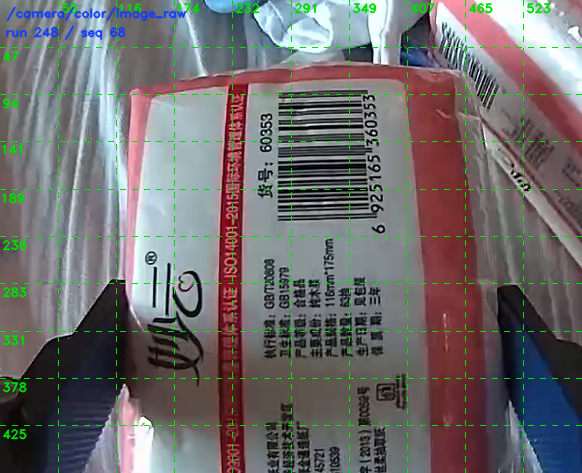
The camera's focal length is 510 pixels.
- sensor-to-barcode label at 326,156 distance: 106 mm
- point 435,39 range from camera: 162 mm
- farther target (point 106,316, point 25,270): point 25,270
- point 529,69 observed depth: 124 mm
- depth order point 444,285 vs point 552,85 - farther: point 552,85
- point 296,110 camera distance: 108 mm
